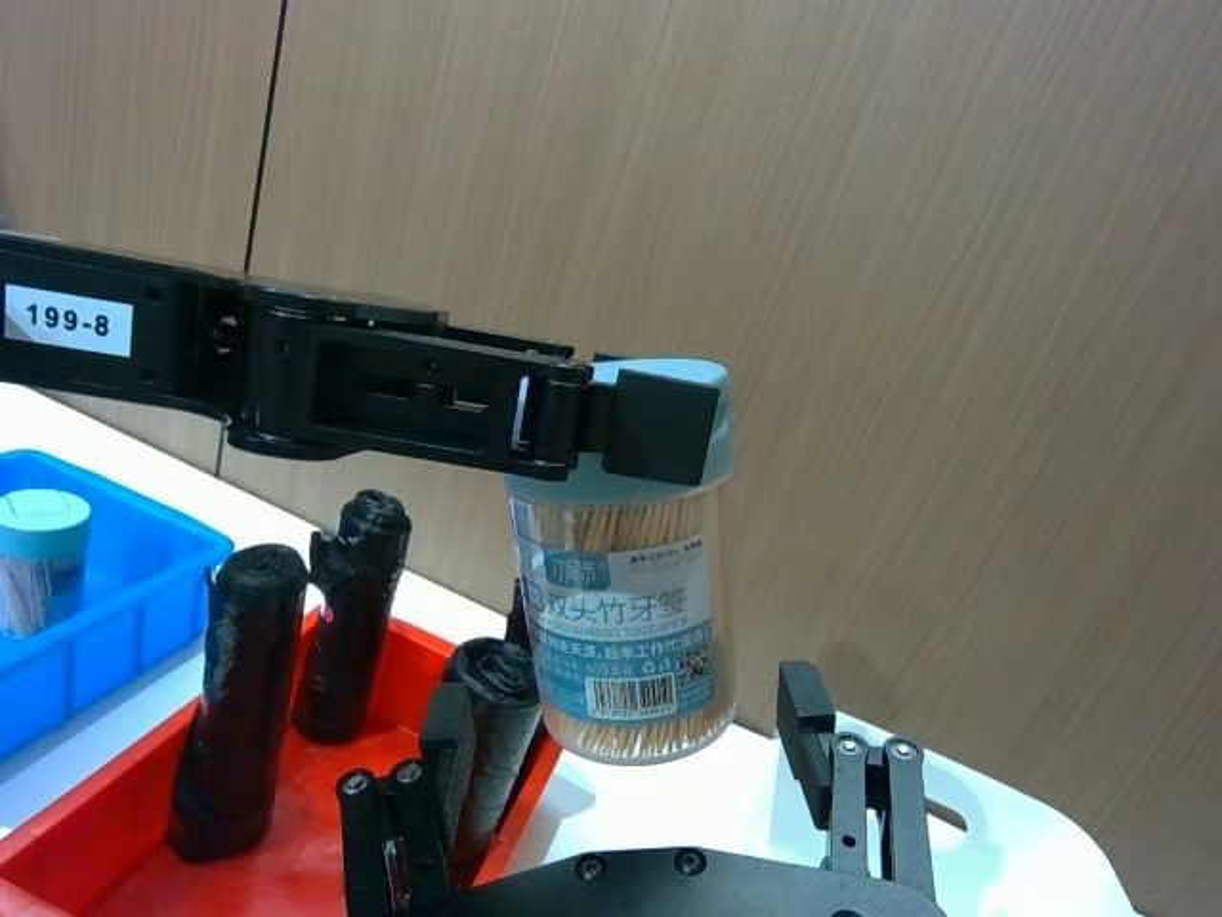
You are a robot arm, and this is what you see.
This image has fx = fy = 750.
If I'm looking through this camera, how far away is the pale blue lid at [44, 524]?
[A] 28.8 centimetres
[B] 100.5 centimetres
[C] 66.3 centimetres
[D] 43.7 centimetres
D
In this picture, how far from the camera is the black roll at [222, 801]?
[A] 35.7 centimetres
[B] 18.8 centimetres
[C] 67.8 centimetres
A
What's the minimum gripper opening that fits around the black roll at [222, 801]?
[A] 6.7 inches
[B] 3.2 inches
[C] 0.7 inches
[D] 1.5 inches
D
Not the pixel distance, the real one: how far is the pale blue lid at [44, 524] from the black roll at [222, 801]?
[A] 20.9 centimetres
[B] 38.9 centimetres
A
